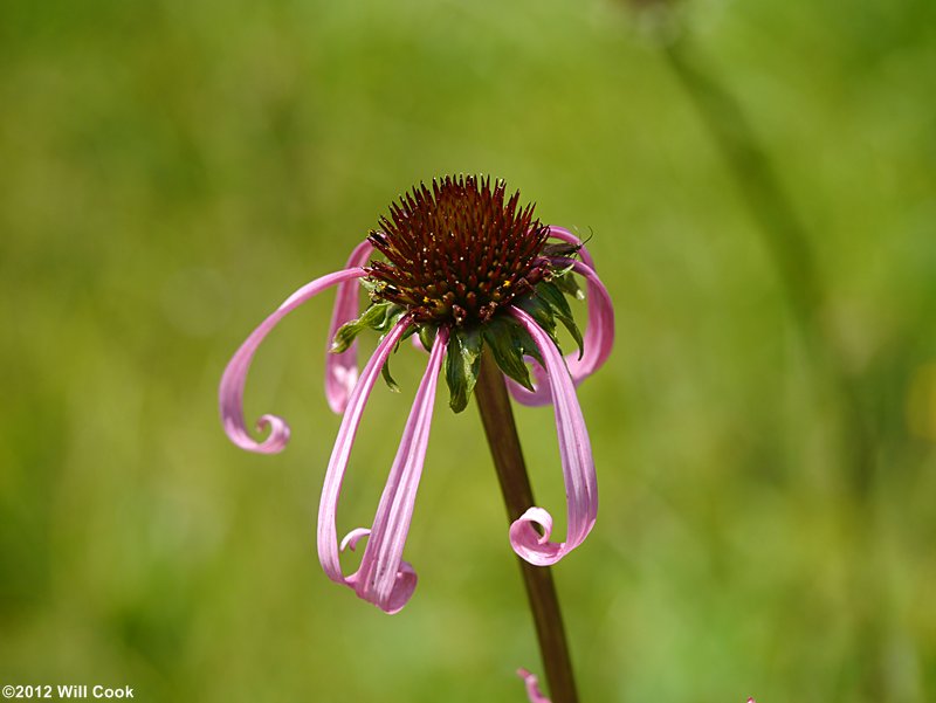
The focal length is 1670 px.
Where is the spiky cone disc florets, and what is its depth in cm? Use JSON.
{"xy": [466, 278], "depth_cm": 26.3}
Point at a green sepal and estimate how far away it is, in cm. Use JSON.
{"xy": [462, 365], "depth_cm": 25.0}
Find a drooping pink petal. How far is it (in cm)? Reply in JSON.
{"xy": [401, 501], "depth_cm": 24.0}
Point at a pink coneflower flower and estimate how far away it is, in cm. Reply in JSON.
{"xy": [455, 317], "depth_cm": 25.8}
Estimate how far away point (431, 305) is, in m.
0.260
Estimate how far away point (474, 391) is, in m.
0.254
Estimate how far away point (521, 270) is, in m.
0.265
